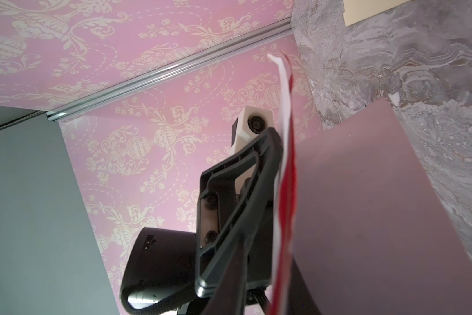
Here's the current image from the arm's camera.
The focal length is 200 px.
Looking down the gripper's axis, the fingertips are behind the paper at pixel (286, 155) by 15 millimetres.
